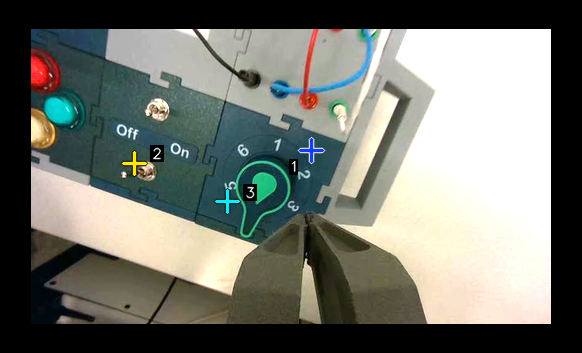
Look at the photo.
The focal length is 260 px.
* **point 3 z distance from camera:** 22.2 cm
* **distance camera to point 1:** 20.5 cm
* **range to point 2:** 22.0 cm
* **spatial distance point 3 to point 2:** 8.6 cm
